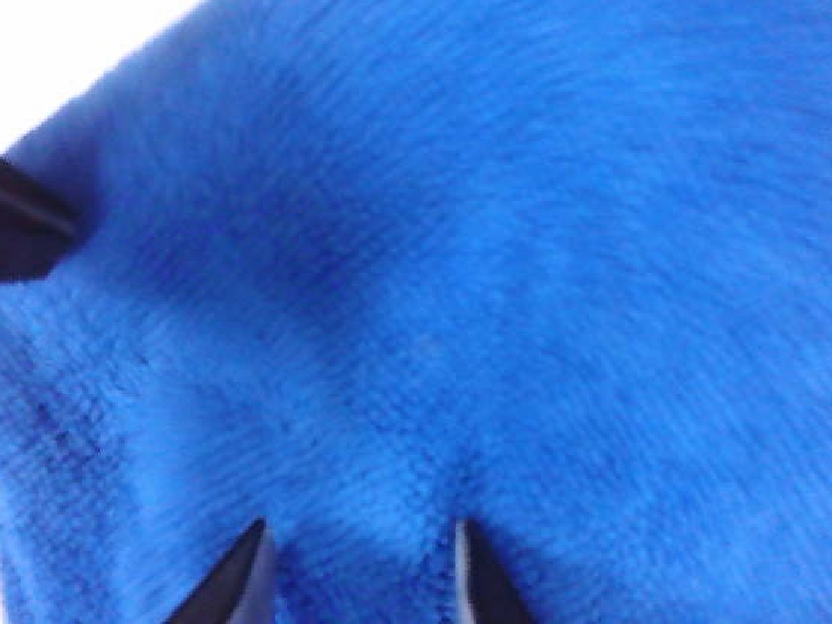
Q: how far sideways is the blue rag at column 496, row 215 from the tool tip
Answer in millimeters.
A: Estimate: 17 millimeters to the right.
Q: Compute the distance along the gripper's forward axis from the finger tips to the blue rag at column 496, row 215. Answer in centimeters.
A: The blue rag at column 496, row 215 is 1.5 centimeters ahead.
